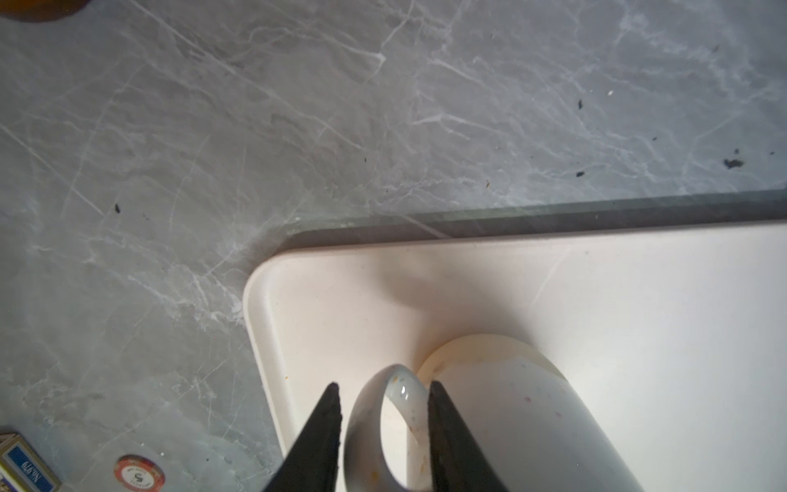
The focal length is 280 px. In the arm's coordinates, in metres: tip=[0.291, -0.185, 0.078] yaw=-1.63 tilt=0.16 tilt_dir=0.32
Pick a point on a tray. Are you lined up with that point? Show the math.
Tray: at (259, 306)
Where the gripper would land: (381, 400)
Error right in the picture ≈ -0.073 m
Error up in the picture ≈ -0.004 m
Picture right, in the arm's axes = (cos(yaw), sin(yaw)) = (cos(-1.63), sin(-1.63)) = (-0.059, -0.998)
Picture up, in the arm's axes = (-sin(yaw), cos(yaw)) = (0.998, -0.059)
Move = error right * picture right + error up * picture up = -0.073 * (-0.059, -0.998) + (-0.004) * (0.998, -0.059) = (0.000, 0.073) m
New position = tip + move = (0.291, -0.185) + (0.000, 0.073) = (0.291, -0.112) m
Distance to move = sqrt(0.000^2 + 0.073^2) = 0.073 m
Lined up (within 0.02 m)? 0.073 >= 0.02, so no
